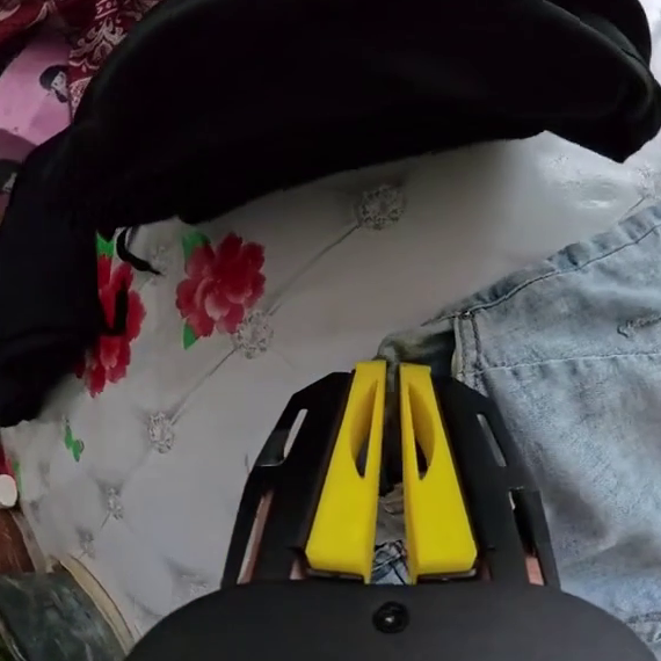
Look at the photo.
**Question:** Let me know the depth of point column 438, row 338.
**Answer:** 14.3 cm

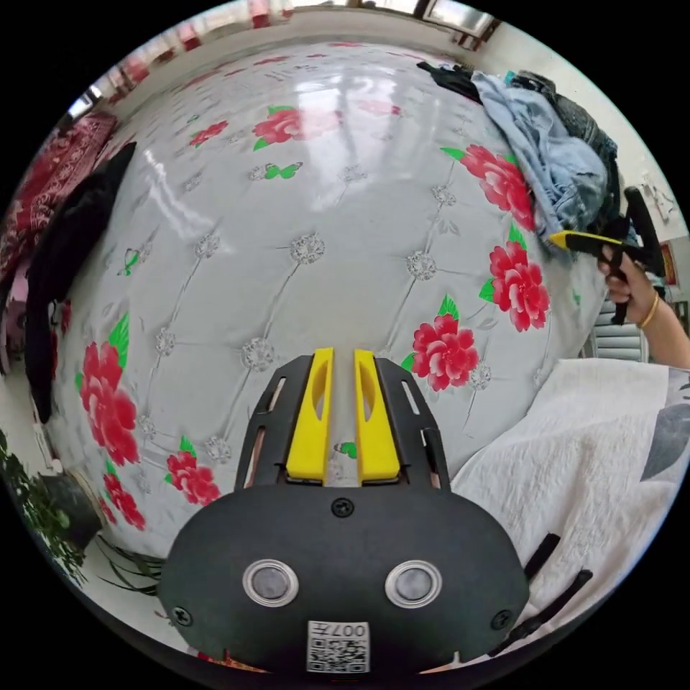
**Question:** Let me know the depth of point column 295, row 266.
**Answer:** 15.8 cm

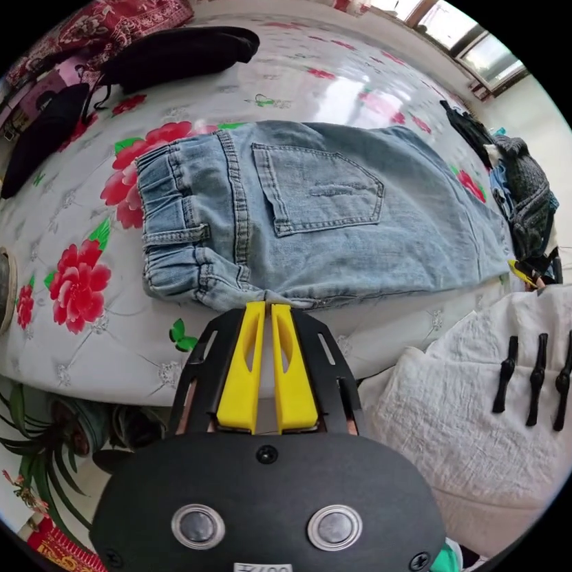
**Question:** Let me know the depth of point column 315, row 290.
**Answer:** 17.5 cm

